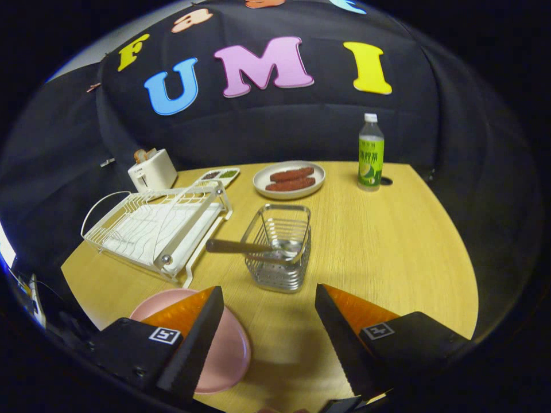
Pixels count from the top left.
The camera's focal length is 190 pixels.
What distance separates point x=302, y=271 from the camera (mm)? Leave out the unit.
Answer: 262
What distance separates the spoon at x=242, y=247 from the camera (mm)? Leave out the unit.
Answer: 215
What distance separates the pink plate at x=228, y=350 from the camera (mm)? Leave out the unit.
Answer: 166
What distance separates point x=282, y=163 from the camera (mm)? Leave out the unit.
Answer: 600
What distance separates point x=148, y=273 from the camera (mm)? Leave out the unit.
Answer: 307
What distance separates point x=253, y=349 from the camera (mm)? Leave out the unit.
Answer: 173
